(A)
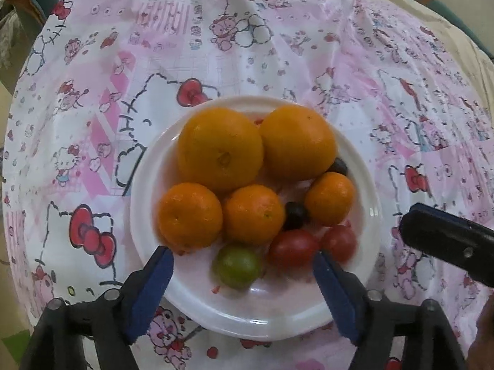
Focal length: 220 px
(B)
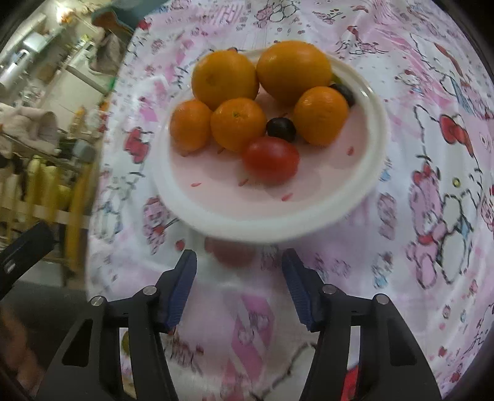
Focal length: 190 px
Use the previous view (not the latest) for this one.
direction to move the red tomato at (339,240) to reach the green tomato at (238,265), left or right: left
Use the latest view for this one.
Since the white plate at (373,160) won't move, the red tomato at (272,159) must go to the right in the image to meet it.
